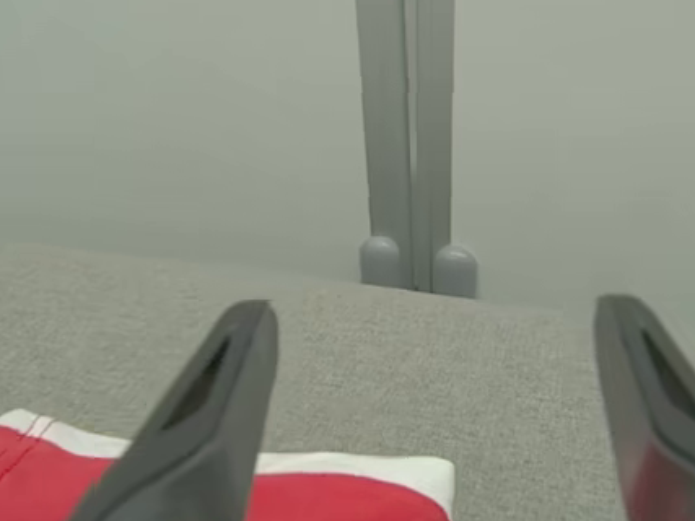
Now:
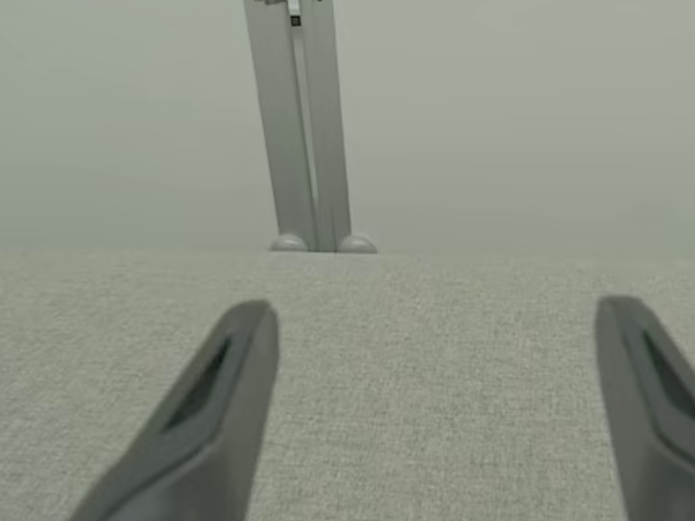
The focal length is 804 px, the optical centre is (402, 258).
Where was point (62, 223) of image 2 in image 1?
[143, 201]
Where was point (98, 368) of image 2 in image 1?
hidden
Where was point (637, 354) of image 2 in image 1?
on the gripper
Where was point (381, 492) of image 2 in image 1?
out of view
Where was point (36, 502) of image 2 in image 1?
out of view
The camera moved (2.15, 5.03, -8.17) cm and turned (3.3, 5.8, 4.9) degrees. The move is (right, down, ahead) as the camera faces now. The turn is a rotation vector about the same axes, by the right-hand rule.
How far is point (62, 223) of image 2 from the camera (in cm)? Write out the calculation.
Same point in image 1: (143, 201)
Lens distortion: small
Corrected for the turn = (143, 201) rotated by (-3.3, -5.8, -4.9) degrees = (48, 273)
Disparity in y = 273 − 223 = 50 px
Pixels from centre = 273 − 258 = 15 px
Depth = (focal length × move down − pixels from centre × move ahead) ÷ disparity = (804 × 5.03 − 15 × (-8.17)) ÷ 50 = (4044.12 − (-122.55)) ÷ 50 = 4166.67 ÷ 50 = 83.3 cm
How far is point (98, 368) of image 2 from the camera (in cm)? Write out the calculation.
Same point in image 1: hidden, so can't triangulate
Depth ≈ 36.7 cm
